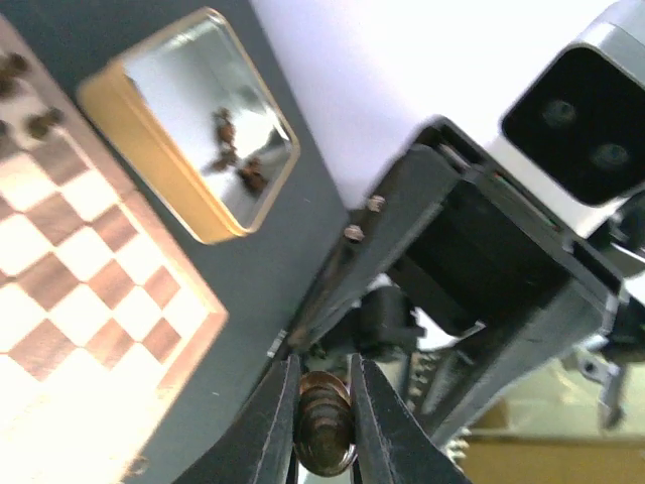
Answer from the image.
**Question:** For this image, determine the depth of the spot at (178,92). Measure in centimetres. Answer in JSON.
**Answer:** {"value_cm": 41.5}

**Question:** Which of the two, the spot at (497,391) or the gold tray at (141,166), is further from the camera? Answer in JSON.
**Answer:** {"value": "gold tray at (141,166)"}

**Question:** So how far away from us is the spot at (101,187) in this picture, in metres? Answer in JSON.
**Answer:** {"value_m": 0.293}

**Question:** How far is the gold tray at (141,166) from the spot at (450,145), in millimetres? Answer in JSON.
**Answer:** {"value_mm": 284}

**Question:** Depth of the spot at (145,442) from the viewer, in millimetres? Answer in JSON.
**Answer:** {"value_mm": 283}

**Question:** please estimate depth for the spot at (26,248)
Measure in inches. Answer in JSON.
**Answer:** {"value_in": 9.5}

